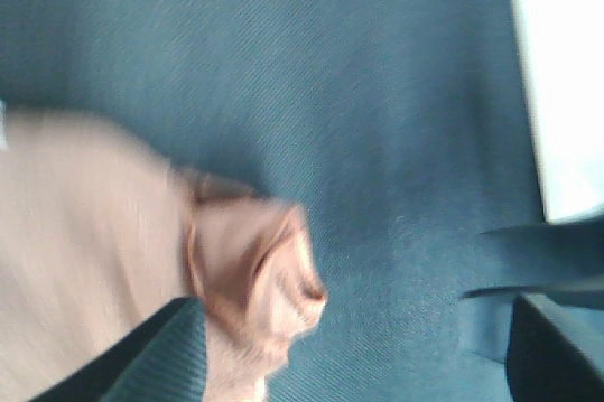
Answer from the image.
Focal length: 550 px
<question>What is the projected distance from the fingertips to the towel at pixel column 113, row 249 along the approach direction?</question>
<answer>about 117 millimeters</answer>
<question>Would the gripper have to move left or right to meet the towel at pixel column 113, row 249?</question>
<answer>left</answer>
